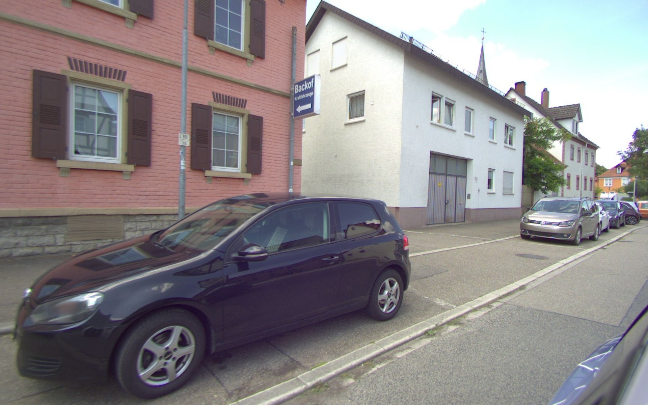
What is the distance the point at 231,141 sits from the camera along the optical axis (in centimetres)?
900

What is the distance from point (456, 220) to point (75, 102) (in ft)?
54.2

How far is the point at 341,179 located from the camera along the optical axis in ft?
53.2

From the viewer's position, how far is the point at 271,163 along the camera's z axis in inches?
379

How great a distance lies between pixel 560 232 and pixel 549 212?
87 centimetres

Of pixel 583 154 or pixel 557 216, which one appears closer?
pixel 557 216

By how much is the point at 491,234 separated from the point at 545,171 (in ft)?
49.1

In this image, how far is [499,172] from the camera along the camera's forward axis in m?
20.3

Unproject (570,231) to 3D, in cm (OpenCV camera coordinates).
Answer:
(833, 106, 1113)

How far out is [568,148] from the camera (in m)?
30.5

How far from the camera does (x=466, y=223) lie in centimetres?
1694

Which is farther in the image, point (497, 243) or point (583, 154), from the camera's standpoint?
point (583, 154)

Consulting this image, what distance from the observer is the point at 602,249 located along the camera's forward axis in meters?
10.4

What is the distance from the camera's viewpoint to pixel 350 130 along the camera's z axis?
15.8 metres

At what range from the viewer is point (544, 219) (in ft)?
38.0

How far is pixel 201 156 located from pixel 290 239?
4852mm

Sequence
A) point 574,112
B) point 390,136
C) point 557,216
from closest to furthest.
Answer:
point 557,216 → point 390,136 → point 574,112

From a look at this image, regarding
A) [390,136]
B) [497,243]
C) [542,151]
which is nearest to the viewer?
[497,243]

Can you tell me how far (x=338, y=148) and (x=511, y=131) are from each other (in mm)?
13030

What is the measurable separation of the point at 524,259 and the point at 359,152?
28.1 ft

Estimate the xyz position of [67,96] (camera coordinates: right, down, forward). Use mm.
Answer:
(-4794, -1867, 6373)

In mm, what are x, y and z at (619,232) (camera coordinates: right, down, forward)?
(14387, 1547, 16065)

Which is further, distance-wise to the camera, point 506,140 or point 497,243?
point 506,140
